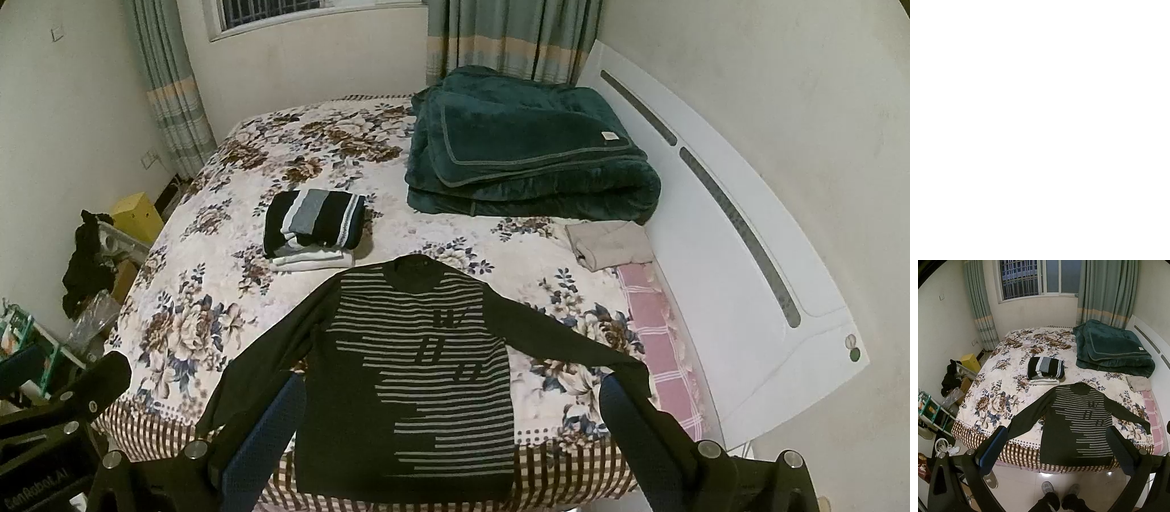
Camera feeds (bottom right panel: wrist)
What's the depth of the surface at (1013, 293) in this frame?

Maybe 153.9 centimeters.

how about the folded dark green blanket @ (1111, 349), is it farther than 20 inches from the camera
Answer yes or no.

Yes

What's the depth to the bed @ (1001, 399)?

I'd estimate 89.6 centimeters.

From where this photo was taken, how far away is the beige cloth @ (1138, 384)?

It's roughly 83.6 centimeters from the lens.

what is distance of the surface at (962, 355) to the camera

Depth: 166.1 centimeters.

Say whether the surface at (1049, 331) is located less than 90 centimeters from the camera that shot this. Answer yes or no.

No

